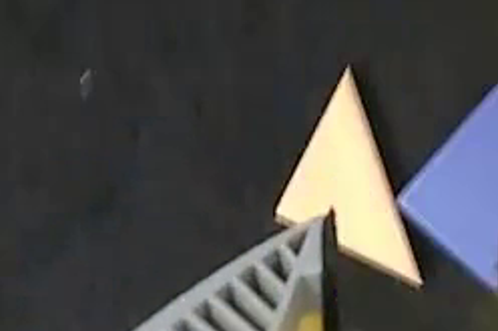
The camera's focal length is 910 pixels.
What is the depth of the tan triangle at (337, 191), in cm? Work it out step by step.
Real size ~ 2.6 cm
Edge pixels: (275, 212), (386, 176)
Size in pixels = sqrt((386 - 275)**2 + (212 - 176)**2) = 117 px
Depth = focal length * real size / size in pixels = 910 * 2.6 / 117 = 20.2 cm
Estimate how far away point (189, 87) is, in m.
0.204
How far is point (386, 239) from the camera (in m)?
0.199
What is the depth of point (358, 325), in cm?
20.1
